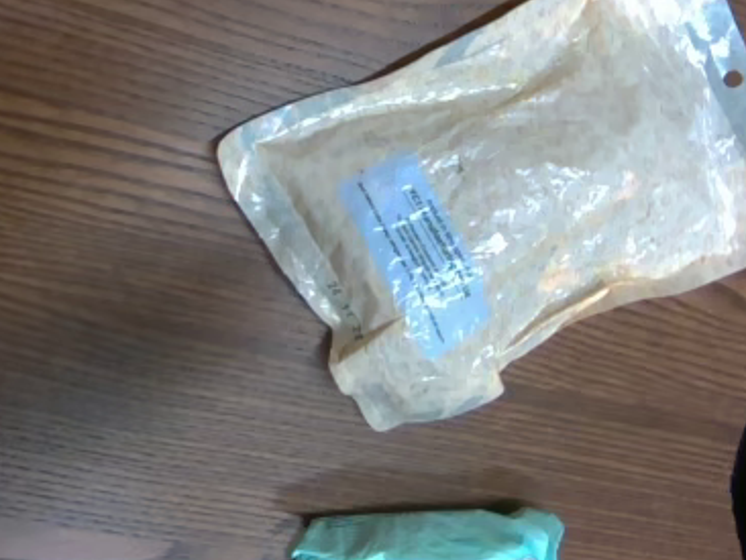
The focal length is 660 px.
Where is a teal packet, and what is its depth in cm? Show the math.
Position in the image: (435, 542)
Edge pixels: (300, 541), (559, 541)
Span in the image = 559 - 300 = 259 px
True span ≈ 11.3 cm
Distance from the camera = focal length · true span / span in the image = 660 · 11.3 / 259 = 28.8 cm
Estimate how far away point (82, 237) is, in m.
0.256
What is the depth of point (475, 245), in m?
0.258
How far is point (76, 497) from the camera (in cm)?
26.1
